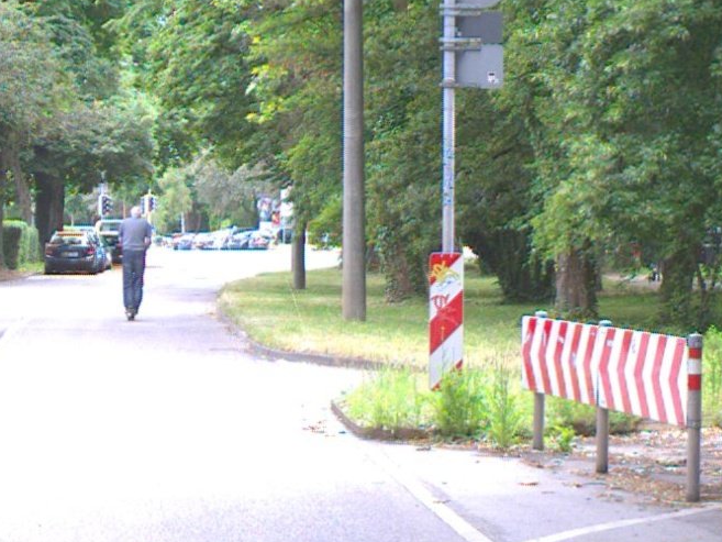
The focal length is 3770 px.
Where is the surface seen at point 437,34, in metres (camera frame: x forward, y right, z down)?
(55.23, 1.12, -3.44)

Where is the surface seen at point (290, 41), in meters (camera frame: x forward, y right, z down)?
(69.62, -1.31, -4.22)

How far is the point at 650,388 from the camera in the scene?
2344cm

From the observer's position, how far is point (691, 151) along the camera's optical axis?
4190 centimetres

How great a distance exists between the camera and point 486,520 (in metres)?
19.8

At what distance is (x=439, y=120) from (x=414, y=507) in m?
43.7

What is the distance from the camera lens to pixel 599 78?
142 ft

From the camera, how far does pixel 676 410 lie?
892 inches

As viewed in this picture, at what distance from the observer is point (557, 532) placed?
1928cm

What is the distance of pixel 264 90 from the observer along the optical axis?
79.5 metres

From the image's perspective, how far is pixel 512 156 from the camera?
55.4 m

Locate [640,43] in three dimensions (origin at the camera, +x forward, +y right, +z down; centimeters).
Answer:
(4269, 314, -255)

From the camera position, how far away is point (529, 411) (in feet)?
86.6
